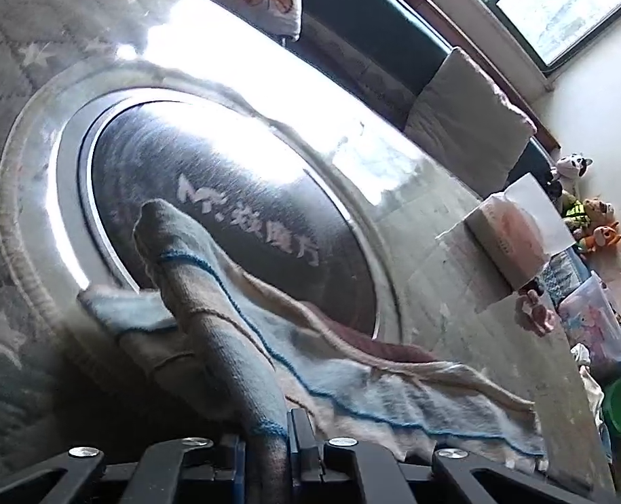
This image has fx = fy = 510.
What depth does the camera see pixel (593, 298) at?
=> That's 189.9 cm.
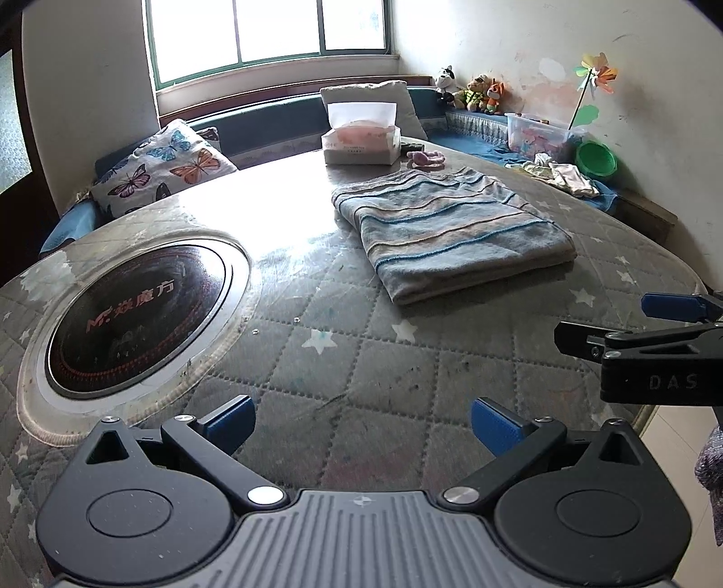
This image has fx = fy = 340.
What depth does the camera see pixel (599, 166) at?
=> That's 134.9 cm.
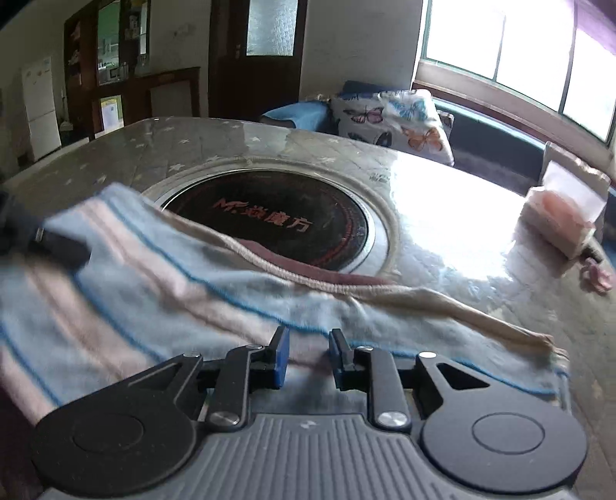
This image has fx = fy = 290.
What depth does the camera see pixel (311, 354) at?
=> That's 16.2 cm.
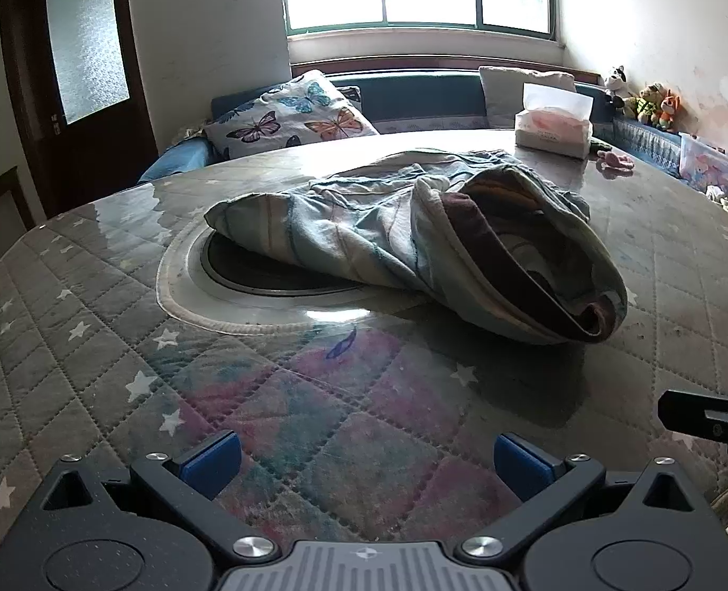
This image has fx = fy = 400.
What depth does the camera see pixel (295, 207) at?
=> That's 33.3 cm.
